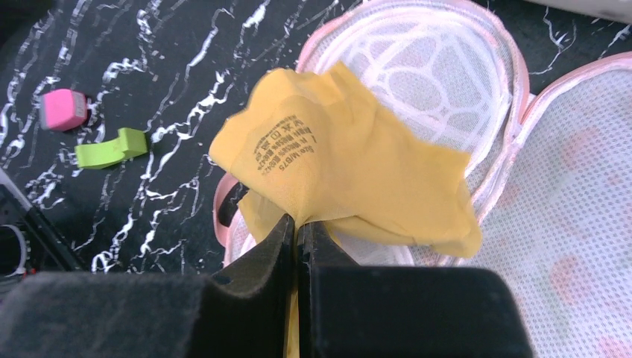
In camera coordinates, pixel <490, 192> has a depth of 226 millimetres.
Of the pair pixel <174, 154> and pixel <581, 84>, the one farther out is pixel <174, 154>.
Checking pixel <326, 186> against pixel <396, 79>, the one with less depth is pixel <326, 186>.
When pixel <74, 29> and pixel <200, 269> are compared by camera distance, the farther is pixel <74, 29>.
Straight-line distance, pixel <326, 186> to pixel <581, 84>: 192 millimetres.
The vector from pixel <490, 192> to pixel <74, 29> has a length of 498 millimetres.
